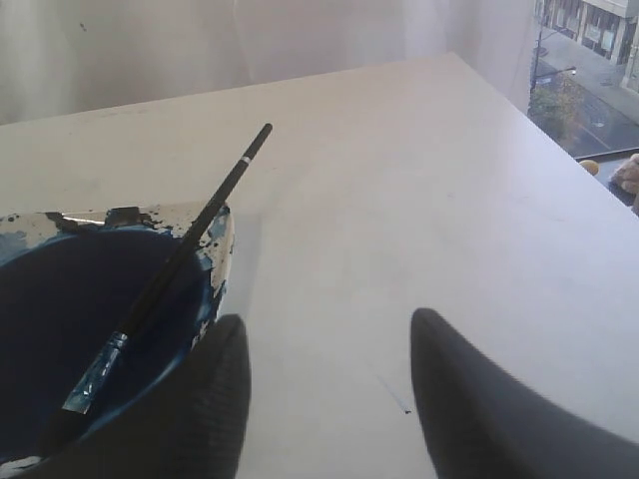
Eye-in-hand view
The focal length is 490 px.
Along the camera's viewing axis, the point at (66, 244) is 43cm out.
The camera's distance to the point at (20, 86) comes out to 75cm.
Measured from the camera, the point at (357, 28) is 74cm away.
The estimated depth of the point at (449, 434) from the camera is 9cm.
Comparing how far the point at (62, 94) and the point at (473, 79) are from the camera, the nearer is the point at (473, 79).
The camera's distance to the point at (484, 199) comes out to 42cm.
